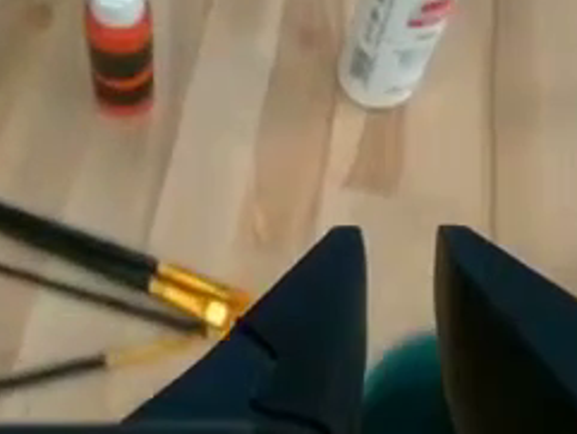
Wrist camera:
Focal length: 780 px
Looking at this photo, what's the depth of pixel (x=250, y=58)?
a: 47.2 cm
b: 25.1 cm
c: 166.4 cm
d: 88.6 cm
a
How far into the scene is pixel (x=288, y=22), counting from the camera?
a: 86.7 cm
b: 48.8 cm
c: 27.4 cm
b
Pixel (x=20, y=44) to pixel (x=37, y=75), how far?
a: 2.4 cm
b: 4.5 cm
a
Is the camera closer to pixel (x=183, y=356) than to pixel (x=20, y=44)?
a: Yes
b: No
a
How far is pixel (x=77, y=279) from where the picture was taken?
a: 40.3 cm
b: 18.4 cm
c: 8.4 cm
a
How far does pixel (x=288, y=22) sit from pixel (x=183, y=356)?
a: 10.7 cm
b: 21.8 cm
b
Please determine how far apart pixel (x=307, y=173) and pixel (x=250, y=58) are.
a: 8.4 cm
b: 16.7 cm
a
